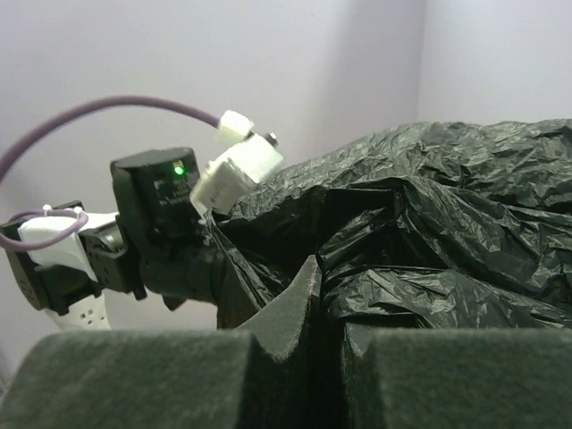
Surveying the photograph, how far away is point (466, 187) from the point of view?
0.137 meters

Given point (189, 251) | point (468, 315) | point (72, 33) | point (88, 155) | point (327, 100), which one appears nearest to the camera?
point (468, 315)

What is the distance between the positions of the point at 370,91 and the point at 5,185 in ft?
2.521

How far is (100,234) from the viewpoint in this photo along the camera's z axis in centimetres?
36.1

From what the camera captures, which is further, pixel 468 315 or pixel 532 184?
pixel 532 184

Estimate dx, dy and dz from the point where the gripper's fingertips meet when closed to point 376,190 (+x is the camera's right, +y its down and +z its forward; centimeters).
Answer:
(1.7, -3.7, -1.2)

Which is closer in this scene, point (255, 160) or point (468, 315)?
point (468, 315)

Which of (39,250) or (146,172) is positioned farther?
(39,250)

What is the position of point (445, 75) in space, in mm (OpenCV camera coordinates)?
(367, -320, 858)

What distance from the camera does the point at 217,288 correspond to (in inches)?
11.37

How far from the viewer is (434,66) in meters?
0.889

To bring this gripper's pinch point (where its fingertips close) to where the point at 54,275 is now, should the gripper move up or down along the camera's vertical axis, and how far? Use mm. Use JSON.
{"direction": "down", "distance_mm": 51}

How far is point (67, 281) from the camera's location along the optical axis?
21.43 inches

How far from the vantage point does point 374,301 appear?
91 millimetres

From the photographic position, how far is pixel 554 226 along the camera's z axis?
122 mm

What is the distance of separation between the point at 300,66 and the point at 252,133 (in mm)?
661

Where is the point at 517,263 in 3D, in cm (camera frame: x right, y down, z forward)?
(7.4, 1.6, 11.6)

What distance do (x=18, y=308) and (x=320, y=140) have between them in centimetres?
73.1

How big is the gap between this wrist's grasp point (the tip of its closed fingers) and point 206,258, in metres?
0.166

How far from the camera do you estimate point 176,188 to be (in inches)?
11.65

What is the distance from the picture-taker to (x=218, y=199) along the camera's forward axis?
9.42 inches

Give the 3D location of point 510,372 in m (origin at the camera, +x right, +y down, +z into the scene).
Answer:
(0.018, 0.013, 0.029)

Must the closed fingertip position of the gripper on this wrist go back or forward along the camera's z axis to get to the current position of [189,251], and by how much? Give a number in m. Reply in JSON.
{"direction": "forward", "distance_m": 0.159}

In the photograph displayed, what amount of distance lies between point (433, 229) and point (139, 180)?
22.0cm

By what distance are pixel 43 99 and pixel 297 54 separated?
48.1 centimetres

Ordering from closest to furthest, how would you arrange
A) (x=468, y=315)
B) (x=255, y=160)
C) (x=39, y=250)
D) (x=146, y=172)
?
(x=468, y=315), (x=255, y=160), (x=146, y=172), (x=39, y=250)

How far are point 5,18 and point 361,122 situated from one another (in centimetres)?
69.5
